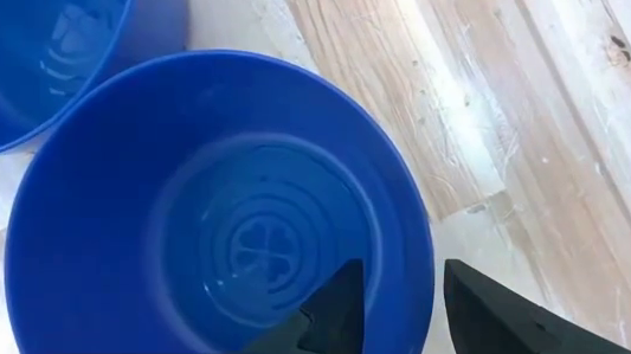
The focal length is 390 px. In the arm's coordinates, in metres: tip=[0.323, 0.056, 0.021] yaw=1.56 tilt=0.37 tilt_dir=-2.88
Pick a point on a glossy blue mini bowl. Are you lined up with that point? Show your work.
Glossy blue mini bowl: at (70, 37)
Where the gripper would land: (405, 266)
Gap right in the picture: about -0.134 m
Gap up in the picture: about 0.086 m
Picture right, in the arm's axes = (cos(yaw), sin(yaw)) = (cos(1.56), sin(1.56)) = (0.011, 1.000)
Picture up, in the arm's axes = (-sin(yaw), cos(yaw)) = (-1.000, 0.011)
Move = gap right * picture right + gap up * picture up = -0.134 * (0.011, 1.000) + 0.086 * (-1.000, 0.011) = (-0.087, -0.133) m
Goal = tip + move = (0.323, 0.056) + (-0.087, -0.133) = (0.236, -0.077) m
Distance to move = sqrt((-0.087)^2 + (-0.133)^2) = 0.159 m
Lined up (within 0.02 m)? 0.159 >= 0.02, so no
